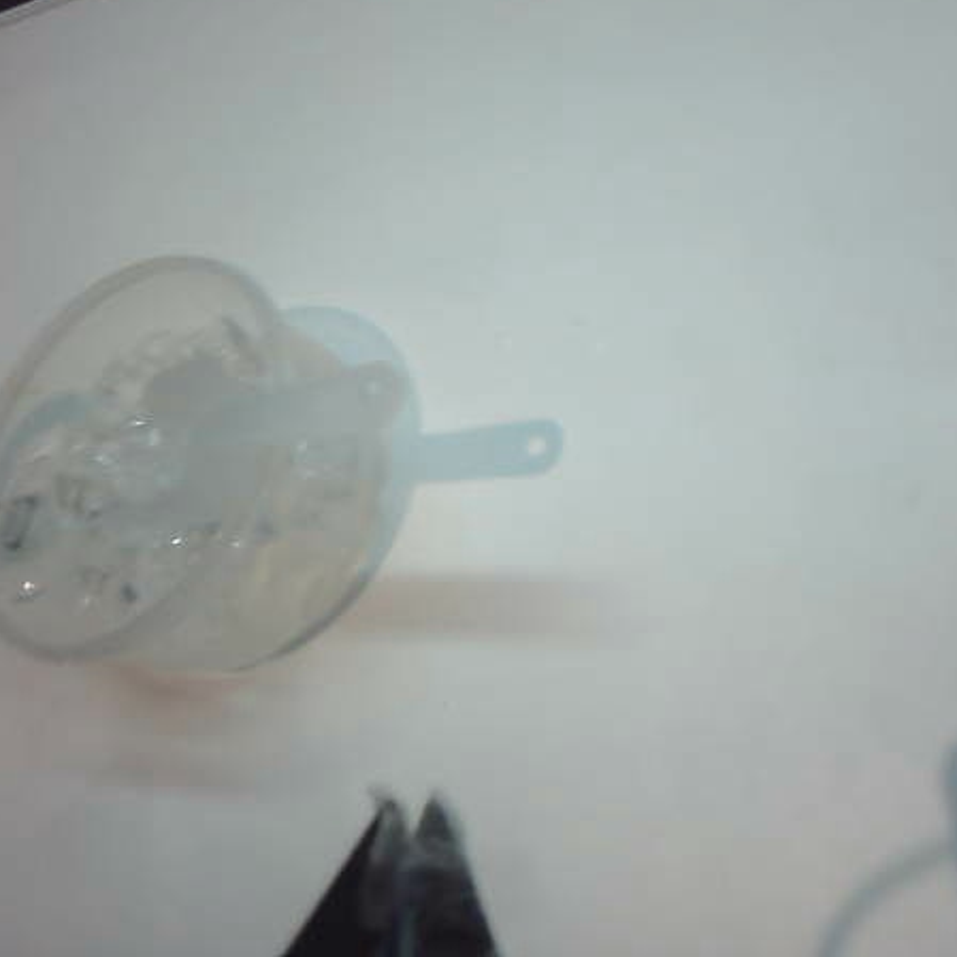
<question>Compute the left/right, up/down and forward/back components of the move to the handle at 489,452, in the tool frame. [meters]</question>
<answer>Move the gripper 0.003 meters left, 0.113 meters down and 0.248 meters forward.</answer>
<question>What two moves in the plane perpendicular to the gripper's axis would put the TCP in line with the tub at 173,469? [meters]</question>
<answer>In the end effector's frame, pointing the fingers straight at the tub at 173,469 calls for a shift of 0.115 meters left and 0.109 meters down.</answer>
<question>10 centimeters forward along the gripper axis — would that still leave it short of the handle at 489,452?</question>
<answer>Yes</answer>
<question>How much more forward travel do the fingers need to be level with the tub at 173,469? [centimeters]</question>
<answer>Around 22.7 centimeters to go.</answer>
